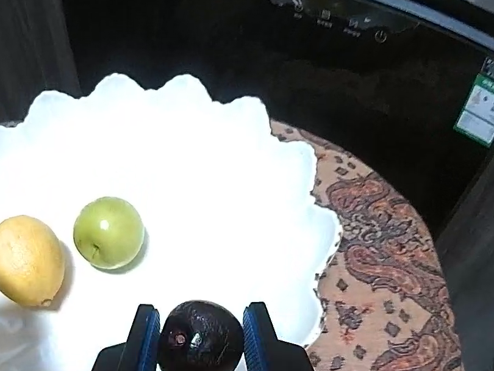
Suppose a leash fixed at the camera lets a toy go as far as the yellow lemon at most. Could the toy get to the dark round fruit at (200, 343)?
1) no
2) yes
2

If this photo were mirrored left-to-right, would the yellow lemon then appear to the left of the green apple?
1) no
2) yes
1

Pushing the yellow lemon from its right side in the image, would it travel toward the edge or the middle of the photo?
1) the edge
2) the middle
1

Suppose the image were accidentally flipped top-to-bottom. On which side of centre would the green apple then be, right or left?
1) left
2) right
1

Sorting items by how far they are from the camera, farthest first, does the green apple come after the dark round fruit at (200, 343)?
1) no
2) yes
1

